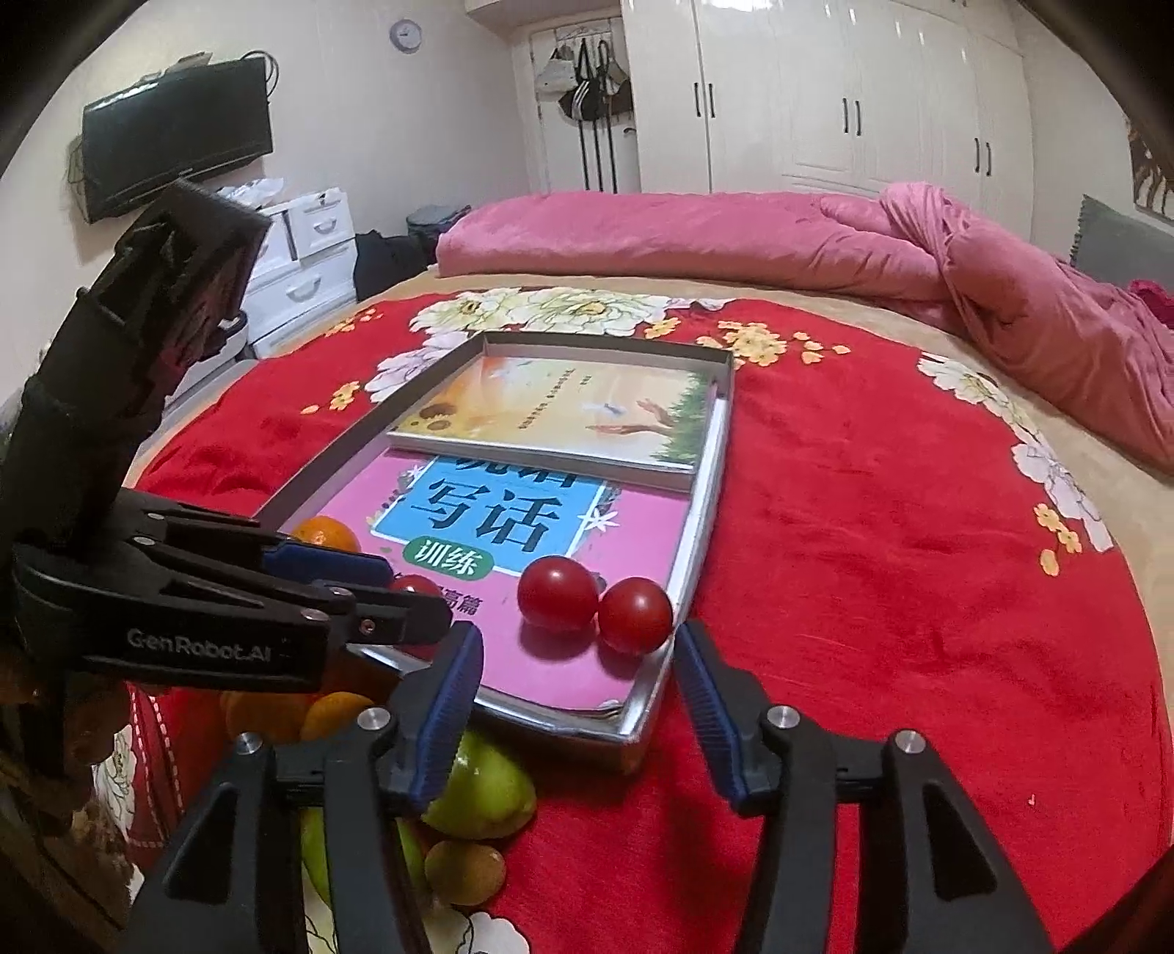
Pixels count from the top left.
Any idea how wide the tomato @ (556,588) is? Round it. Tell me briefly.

3cm wide.

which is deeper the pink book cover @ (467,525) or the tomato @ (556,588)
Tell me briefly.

the pink book cover

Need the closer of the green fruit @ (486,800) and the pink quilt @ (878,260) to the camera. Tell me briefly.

The green fruit is the nearer one.

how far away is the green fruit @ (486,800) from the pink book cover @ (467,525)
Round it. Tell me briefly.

15cm or so.

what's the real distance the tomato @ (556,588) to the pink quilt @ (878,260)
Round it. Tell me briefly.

They're about 70cm apart.

